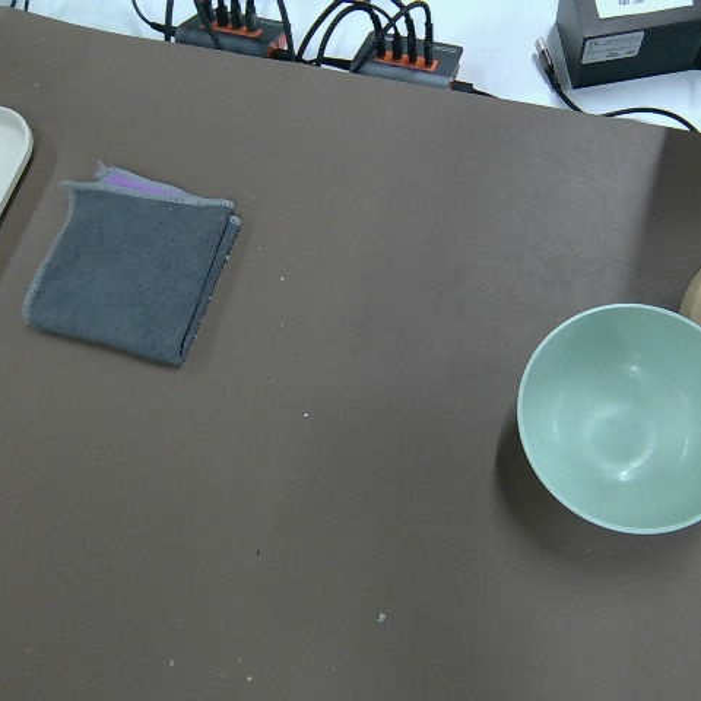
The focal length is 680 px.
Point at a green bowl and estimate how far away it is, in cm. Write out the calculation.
Pixel: (637, 415)
Edge pixels: (636, 304), (636, 532)
Size in pixels = 532 - 304 = 228 px
Actual size ≈ 13.4 cm
Depth = focal length · actual size / size in pixels = 680 · 13.4 / 228 = 40.0 cm
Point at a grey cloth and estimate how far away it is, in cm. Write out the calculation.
Pixel: (127, 276)
Edge pixels: (54, 242), (212, 286)
Size in pixels = √((212 - 54)² + (286 - 242)²) = 164 px
Actual size ≈ 12.5 cm
Depth = focal length · actual size / size in pixels = 680 · 12.5 / 164 = 51.8 cm
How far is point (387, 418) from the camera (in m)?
0.46
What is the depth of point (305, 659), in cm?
41.5
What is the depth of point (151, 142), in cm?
52.8
